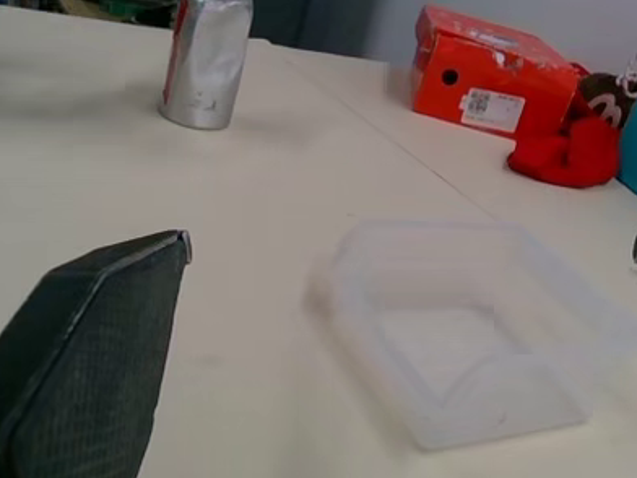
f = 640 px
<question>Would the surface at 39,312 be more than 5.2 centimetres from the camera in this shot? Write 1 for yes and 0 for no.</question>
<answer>1</answer>
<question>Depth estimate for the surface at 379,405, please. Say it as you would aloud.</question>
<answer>twenty-seven centimetres</answer>
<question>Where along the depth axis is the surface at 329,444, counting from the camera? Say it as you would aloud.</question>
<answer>twenty-five centimetres</answer>
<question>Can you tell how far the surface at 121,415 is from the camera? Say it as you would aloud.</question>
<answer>eight centimetres</answer>
